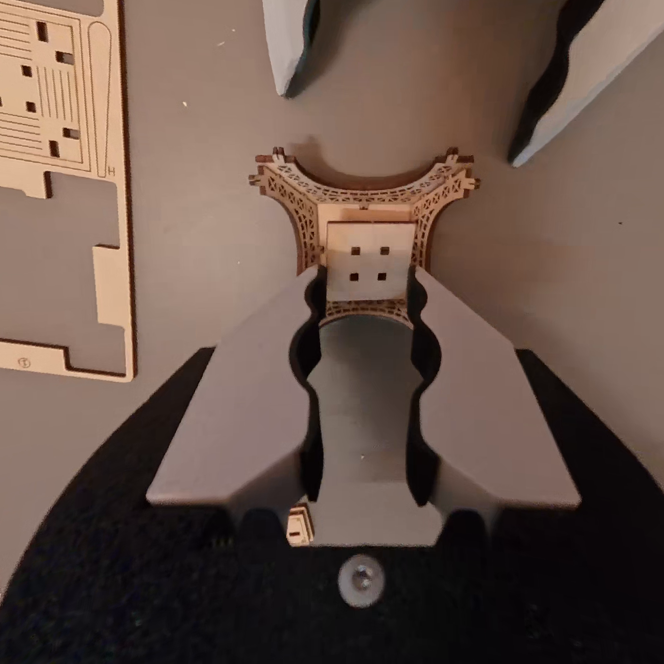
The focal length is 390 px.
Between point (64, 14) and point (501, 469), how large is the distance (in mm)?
183

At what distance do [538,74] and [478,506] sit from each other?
0.148 m

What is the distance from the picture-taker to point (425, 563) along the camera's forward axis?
52 millimetres

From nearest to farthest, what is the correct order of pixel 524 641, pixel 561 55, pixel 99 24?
pixel 524 641
pixel 561 55
pixel 99 24

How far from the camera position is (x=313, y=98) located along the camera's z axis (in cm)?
13.8

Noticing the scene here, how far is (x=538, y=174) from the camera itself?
5.69 inches

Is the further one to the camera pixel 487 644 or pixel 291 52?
pixel 291 52

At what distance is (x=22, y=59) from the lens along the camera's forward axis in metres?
0.137

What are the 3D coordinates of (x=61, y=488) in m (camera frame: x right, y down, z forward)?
(-0.135, 0.079, 0.217)

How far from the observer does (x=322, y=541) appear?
23.0cm

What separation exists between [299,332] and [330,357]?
8.1cm

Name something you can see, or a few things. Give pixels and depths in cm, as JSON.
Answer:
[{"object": "grey table", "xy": [605, 300], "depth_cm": 16.4}]

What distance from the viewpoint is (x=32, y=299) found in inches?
6.89

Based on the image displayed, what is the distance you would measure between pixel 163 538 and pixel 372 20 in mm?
157

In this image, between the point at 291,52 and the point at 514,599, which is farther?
the point at 291,52

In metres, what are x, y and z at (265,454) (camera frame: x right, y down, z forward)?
(-0.011, 0.022, 0.073)

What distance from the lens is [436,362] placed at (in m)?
0.091

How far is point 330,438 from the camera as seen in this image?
200mm
